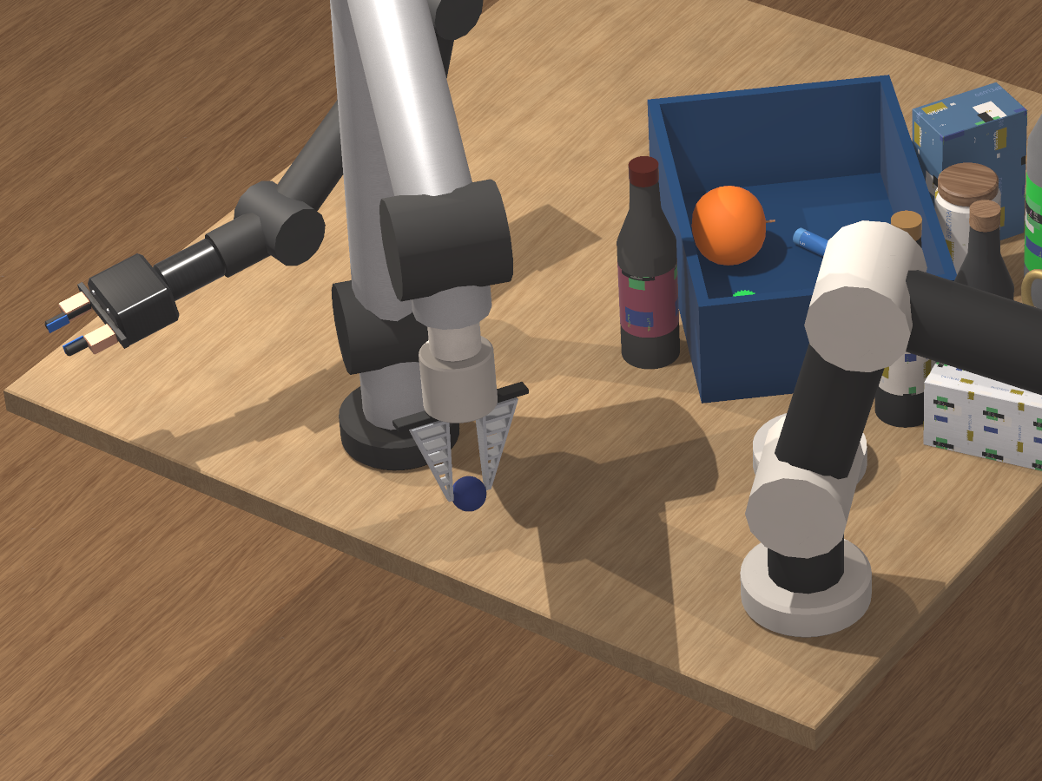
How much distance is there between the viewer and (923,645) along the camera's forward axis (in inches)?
191.35

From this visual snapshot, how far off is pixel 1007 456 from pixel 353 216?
2.245ft

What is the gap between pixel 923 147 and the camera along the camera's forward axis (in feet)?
13.812

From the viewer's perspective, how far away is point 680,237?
4.116m

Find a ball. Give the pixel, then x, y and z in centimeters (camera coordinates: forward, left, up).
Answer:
(469, 494), at (365.5, 4.6, -9.3)

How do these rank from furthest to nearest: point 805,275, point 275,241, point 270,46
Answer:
point 270,46
point 805,275
point 275,241

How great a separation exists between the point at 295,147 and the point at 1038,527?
133.1 centimetres

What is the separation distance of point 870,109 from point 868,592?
0.726 metres

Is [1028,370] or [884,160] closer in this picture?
[1028,370]

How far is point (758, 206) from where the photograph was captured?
422.8 cm

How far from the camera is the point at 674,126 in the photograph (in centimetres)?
432.1

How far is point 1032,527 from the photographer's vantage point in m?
5.027

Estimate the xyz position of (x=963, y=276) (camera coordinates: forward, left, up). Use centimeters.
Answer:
(396.1, -43.1, 11.1)

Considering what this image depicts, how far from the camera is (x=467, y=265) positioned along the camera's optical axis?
3493 millimetres

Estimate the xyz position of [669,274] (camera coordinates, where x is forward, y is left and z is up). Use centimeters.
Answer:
(407.0, -14.8, 11.6)

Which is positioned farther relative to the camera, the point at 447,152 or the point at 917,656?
the point at 917,656

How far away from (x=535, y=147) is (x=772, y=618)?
0.862m

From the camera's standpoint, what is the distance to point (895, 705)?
4776 mm
